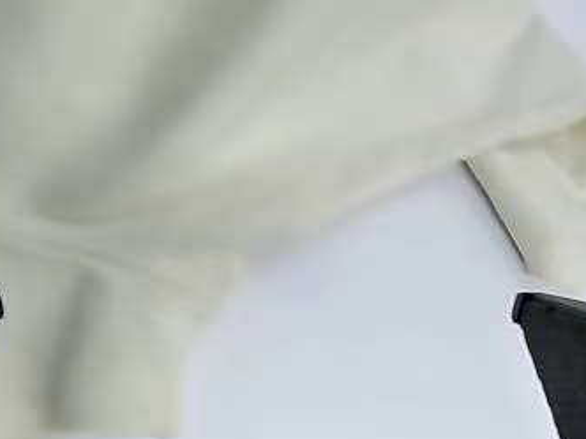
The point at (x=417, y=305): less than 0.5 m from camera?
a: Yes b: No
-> a
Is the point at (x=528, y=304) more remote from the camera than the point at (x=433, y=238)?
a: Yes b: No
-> b
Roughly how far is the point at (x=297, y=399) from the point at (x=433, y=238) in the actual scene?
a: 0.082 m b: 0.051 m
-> a
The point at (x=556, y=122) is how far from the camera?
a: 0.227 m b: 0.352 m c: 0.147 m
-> a
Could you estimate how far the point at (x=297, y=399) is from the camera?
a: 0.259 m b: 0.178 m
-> b
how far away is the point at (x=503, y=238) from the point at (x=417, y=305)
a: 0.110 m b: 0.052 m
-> b
